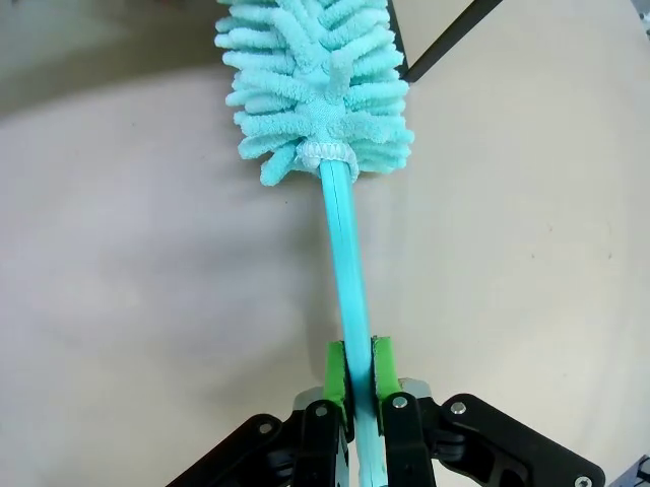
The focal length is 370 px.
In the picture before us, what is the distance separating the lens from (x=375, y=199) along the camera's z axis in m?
0.200

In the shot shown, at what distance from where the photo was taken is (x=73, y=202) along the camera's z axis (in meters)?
0.162

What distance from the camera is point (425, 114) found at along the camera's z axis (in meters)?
0.207

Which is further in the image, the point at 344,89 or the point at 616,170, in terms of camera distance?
the point at 616,170

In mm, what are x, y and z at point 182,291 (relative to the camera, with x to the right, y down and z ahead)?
(-75, 21, 177)

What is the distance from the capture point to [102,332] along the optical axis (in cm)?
16.7

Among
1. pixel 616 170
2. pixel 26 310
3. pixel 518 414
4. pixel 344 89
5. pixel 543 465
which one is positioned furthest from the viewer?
pixel 616 170

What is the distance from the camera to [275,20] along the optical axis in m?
0.108

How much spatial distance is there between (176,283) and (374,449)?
0.123 meters

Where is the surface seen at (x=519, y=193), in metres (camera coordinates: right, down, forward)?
(0.129, -0.038, 0.225)

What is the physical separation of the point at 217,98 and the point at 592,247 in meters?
0.293

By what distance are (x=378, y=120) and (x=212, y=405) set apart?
0.163 m

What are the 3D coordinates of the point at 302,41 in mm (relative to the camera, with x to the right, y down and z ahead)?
(-9, -70, 110)

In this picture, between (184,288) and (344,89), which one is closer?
(344,89)

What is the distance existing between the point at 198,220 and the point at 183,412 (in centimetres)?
10.5

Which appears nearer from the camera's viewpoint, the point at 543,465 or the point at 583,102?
the point at 543,465

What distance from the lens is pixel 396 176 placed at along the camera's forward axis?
20.3 cm

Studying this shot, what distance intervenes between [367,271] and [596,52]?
1.057 ft

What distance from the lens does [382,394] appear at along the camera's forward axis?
0.108m

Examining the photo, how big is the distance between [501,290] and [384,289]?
0.276 ft

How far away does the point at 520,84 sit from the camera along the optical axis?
0.226 meters

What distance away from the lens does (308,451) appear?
0.085m

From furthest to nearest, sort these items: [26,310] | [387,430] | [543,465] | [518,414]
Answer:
[518,414] > [26,310] > [387,430] > [543,465]
